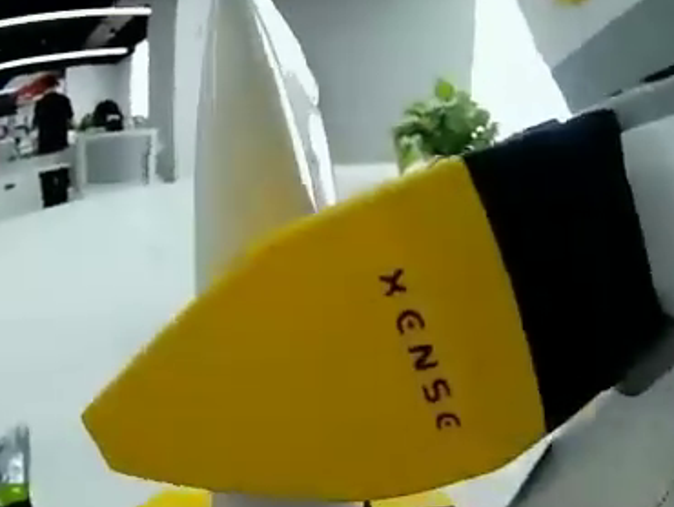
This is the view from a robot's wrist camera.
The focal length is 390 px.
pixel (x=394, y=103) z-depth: 284.6 centimetres
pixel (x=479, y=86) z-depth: 238.3 centimetres
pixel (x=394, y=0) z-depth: 262.1 centimetres
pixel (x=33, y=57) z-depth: 346.3 centimetres
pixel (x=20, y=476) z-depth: 17.2 centimetres
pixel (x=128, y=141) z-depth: 176.0 centimetres
